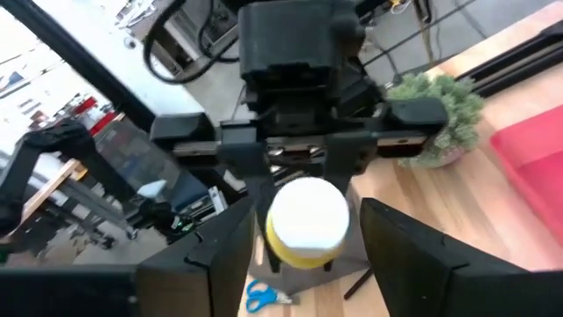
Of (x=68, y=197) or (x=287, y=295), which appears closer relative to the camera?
(x=287, y=295)

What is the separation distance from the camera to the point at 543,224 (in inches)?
13.01

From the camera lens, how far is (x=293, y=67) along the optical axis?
0.139 meters

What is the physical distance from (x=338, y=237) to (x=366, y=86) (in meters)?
0.444

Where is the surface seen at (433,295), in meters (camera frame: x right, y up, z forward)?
(0.034, -0.030, 0.064)

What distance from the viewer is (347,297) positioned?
0.411 metres

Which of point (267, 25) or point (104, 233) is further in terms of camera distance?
point (104, 233)

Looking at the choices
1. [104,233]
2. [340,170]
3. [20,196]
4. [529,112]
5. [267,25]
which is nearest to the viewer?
[267,25]

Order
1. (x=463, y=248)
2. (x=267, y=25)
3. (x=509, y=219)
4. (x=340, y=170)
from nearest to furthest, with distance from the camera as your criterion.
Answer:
(x=463, y=248) < (x=267, y=25) < (x=340, y=170) < (x=509, y=219)

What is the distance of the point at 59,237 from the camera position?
3026mm

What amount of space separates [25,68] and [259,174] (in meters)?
4.725

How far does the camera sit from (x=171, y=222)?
0.804 m

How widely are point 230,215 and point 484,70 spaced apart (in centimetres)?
62.0

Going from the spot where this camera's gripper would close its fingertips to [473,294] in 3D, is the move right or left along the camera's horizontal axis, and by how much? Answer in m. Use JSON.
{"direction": "right", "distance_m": 0.025}

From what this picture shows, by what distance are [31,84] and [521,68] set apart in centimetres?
472.6

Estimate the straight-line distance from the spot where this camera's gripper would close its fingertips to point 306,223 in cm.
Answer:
1.8

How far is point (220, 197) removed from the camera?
677 mm

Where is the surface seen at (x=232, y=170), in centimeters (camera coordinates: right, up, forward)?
(-3.2, -0.7, 18.5)

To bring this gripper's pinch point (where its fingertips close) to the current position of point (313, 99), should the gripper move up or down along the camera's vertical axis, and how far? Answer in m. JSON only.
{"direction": "up", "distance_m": 0.056}

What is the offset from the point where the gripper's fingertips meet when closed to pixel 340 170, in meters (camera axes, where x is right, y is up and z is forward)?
(0.025, 0.012, 0.064)

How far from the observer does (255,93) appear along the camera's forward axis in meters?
0.168

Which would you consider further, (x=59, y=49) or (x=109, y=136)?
(x=109, y=136)

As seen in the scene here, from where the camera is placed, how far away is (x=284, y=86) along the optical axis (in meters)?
0.161

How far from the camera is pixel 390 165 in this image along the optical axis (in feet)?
1.764

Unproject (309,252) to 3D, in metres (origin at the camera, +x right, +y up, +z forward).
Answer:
(0.008, -0.029, 0.090)
